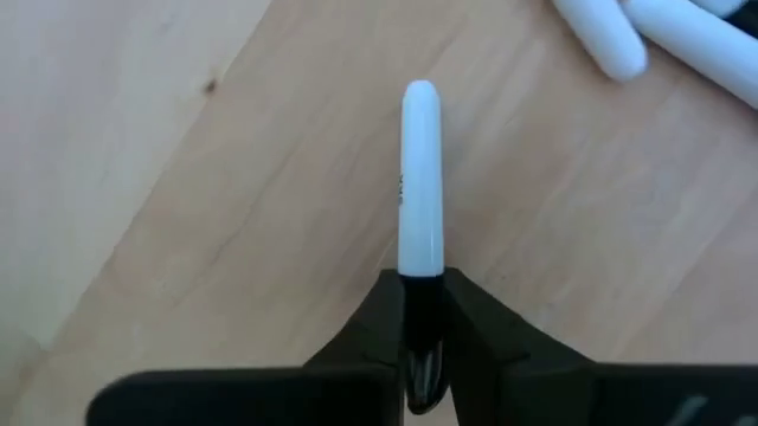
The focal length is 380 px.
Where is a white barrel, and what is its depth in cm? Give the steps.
Location: (419, 226)
Edges: (421, 81), (421, 276)
Size in pixels = 276 - 81 = 195 px
True size: about 4.5 cm
Depth = focal length * true size / size in pixels = 380 * 4.5 / 195 = 8.8 cm
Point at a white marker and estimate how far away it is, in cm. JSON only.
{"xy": [598, 23], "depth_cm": 8.5}
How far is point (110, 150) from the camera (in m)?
0.094
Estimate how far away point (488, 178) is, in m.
0.091
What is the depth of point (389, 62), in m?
0.089
